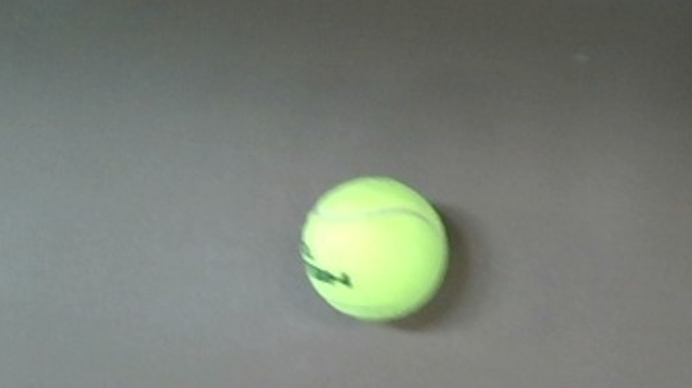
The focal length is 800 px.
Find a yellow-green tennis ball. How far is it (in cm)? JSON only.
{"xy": [372, 236], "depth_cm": 35.5}
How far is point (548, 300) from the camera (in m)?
0.392
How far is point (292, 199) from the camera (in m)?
0.425
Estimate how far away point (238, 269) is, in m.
0.427
